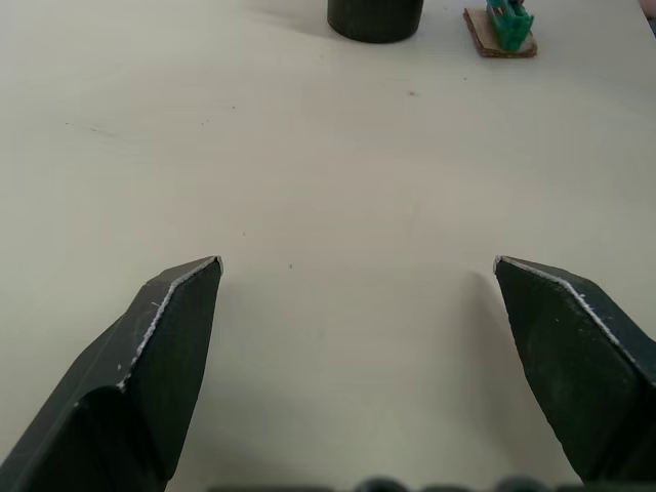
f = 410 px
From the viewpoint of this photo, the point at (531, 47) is 19.4 cm away.
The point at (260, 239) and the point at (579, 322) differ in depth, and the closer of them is the point at (579, 322).
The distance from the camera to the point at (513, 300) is 9.0 cm.
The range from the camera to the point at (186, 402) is 7.4 cm.
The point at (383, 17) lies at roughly 18.2 cm from the camera.
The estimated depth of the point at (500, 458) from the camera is 8.5 cm.
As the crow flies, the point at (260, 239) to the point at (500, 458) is 8.1 cm.
